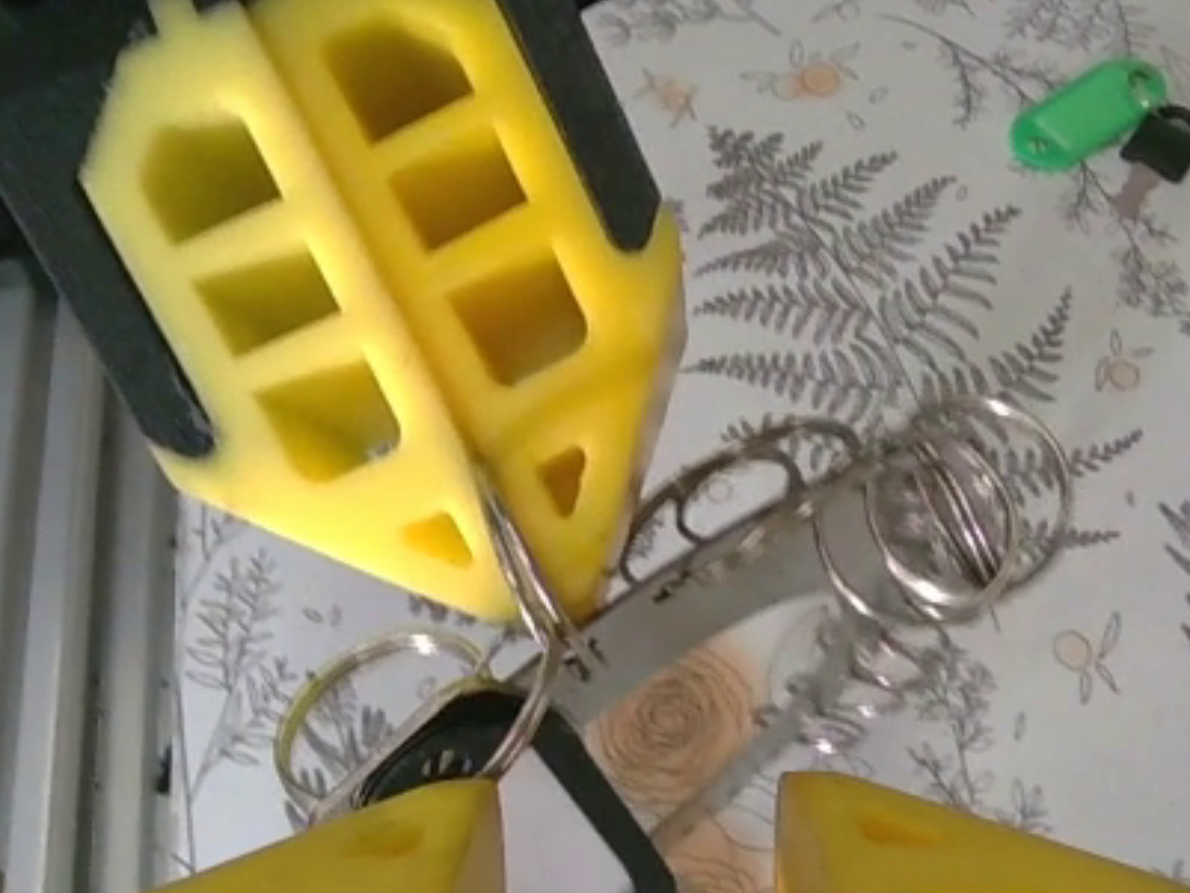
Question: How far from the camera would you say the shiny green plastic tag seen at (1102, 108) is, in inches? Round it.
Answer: roughly 13 inches

